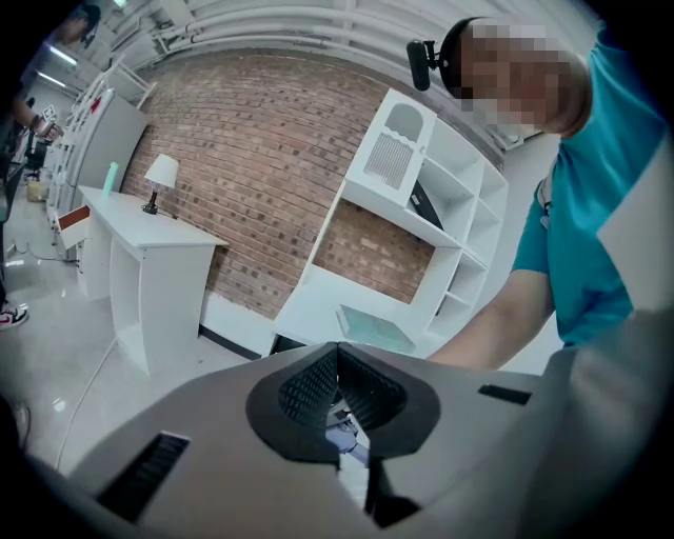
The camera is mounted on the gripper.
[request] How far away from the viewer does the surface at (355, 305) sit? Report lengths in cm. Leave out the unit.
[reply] 96.4
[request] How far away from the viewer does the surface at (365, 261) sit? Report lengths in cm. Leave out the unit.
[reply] 100.4
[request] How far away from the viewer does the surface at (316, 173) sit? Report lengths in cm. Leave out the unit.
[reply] 89.9
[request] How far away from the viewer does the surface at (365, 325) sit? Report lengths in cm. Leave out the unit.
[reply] 47.0
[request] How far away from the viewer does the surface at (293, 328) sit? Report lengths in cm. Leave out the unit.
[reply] 36.5
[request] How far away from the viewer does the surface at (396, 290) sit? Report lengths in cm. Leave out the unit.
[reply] 104.7
